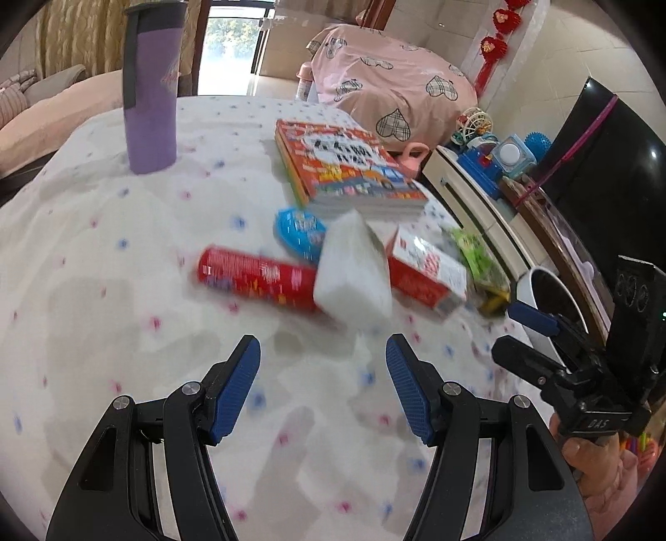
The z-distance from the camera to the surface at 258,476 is 11.0 cm.
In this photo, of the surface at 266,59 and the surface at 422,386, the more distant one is the surface at 266,59.
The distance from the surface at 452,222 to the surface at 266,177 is 25.5 cm.
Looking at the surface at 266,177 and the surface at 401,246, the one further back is the surface at 266,177.
